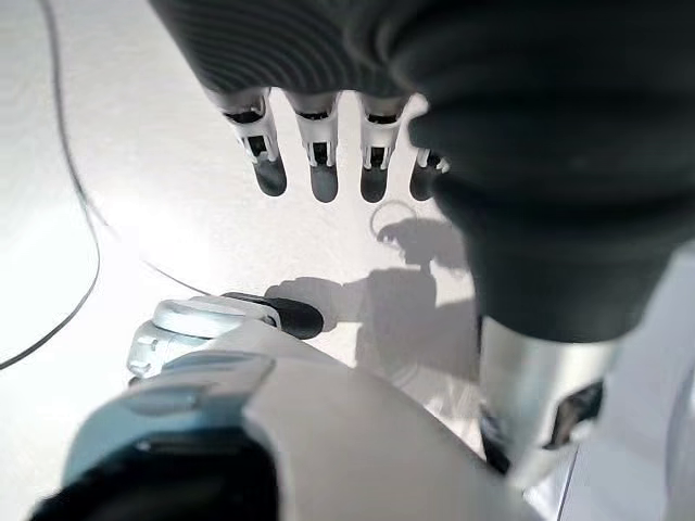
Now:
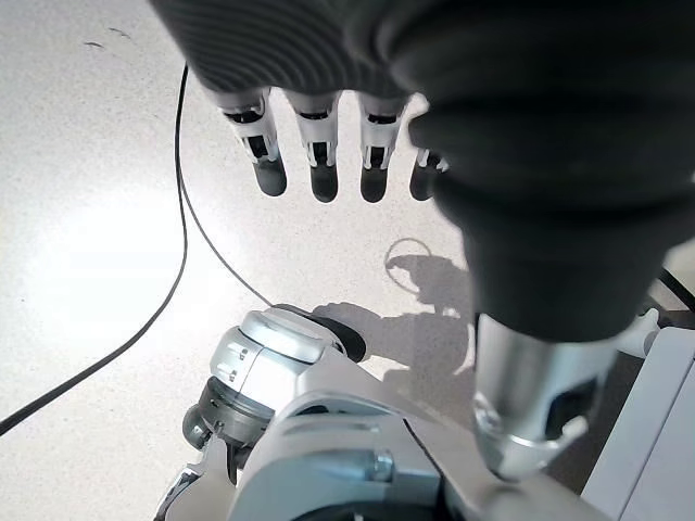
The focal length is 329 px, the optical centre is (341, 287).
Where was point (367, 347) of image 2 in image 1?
[325, 323]
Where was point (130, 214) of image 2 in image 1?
[37, 235]
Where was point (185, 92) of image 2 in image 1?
[63, 91]
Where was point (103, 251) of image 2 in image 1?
[18, 281]
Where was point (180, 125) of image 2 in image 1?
[67, 127]
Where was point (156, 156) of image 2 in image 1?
[49, 167]
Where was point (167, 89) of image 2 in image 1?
[42, 91]
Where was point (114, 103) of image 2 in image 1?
out of view
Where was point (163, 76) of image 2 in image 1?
[34, 78]
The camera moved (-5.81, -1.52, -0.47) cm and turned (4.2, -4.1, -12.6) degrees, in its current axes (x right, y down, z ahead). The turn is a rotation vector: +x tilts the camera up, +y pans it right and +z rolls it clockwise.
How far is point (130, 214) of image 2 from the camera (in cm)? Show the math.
In image 1: (37, 235)
Lens distortion: small
Corrected for the turn = (37, 235) rotated by (-4.2, 4.1, 12.6) degrees = (96, 204)
Shift in x = 96 - 130 = -34 px
Pixels from centre = 96 - 341 = -245 px
Depth = (focal length * move right - pixels from centre * move ahead) / shift = (329 * (-5.81) - (-245) * (-0.47)) / (-34) = (-1911.49 - 115.15) / (-34) = -2026.64 / (-34) = 59.6 cm
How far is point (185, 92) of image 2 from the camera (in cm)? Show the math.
In image 1: (63, 91)
Lens distortion: small
Corrected for the turn = (63, 91) rotated by (-4.2, 4.1, 12.6) degrees = (153, 83)
Shift in x = 153 - 185 = -32 px
Pixels from centre = 153 - 341 = -188 px
Depth = (focal length * move right - pixels from centre * move ahead) / shift = (329 * (-5.81) - (-188) * (-0.47)) / (-32) = (-1911.49 - 88.36) / (-32) = -1999.85 / (-32) = 62.5 cm
